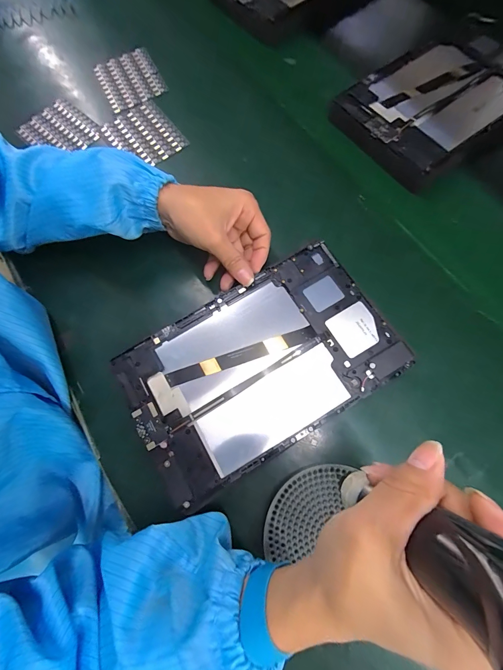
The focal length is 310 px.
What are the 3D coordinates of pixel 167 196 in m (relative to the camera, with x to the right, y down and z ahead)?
(-0.076, -0.124, 0.280)

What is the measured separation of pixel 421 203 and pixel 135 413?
37.6cm

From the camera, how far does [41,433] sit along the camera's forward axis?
27.5 centimetres

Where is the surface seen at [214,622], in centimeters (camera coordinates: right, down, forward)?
(-2.1, 16.8, 18.2)

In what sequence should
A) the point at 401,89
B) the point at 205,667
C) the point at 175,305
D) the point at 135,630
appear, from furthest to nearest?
the point at 401,89 > the point at 175,305 > the point at 135,630 > the point at 205,667

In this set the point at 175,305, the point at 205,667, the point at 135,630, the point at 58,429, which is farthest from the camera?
the point at 175,305

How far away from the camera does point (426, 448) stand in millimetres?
158

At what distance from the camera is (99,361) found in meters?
0.327

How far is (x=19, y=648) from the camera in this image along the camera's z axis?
7.42 inches

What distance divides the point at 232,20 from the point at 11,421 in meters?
0.589

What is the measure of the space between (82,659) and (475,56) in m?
0.698

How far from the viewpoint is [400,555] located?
0.137m

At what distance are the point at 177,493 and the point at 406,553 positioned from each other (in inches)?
7.12

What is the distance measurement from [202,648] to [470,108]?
547 mm

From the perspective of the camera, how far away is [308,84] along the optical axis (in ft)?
1.308

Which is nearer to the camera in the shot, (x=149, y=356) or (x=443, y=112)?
(x=149, y=356)

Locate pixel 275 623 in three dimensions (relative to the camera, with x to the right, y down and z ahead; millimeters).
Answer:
(13, 158, 172)

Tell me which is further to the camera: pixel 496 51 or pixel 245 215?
pixel 496 51

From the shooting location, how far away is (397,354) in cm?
27.5

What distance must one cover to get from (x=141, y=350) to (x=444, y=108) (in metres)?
0.433

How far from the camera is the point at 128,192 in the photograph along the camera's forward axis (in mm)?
274

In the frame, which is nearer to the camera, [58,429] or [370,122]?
[58,429]

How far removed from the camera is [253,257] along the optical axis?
0.310 metres
